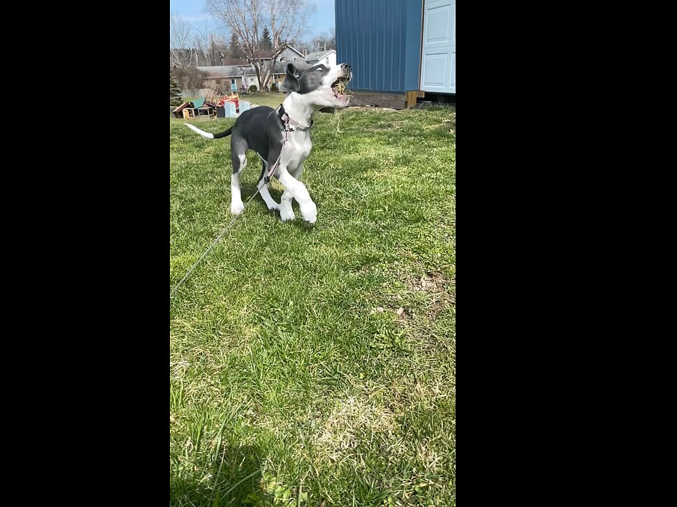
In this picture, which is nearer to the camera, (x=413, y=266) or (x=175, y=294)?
(x=175, y=294)

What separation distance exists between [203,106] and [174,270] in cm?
89

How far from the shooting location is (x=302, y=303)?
199 centimetres

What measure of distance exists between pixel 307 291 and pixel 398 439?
2.91 feet

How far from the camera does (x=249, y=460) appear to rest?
1.22 metres

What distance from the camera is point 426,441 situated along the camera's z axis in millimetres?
1309

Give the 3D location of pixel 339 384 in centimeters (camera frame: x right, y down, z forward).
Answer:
(0, 44, 154)

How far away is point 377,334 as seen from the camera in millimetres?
1804

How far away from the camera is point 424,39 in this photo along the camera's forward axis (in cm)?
673

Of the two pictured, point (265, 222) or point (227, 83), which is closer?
point (227, 83)

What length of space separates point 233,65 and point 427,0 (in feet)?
18.6

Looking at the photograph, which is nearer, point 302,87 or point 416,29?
point 302,87

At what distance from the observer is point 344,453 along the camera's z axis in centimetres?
127

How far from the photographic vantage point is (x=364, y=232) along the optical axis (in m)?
2.75

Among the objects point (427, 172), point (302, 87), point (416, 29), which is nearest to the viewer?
point (302, 87)

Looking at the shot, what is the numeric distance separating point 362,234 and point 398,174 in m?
1.30

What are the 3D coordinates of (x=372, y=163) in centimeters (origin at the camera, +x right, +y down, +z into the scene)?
(31, -82, 420)

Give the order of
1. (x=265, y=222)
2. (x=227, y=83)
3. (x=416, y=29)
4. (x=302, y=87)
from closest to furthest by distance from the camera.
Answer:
(x=227, y=83) → (x=302, y=87) → (x=265, y=222) → (x=416, y=29)

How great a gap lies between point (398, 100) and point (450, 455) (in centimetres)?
665

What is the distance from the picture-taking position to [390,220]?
2917 mm

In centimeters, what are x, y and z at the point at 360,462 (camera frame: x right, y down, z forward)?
(6, 56, 124)

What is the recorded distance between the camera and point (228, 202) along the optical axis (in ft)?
10.3

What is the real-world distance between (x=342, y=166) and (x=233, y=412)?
300 cm
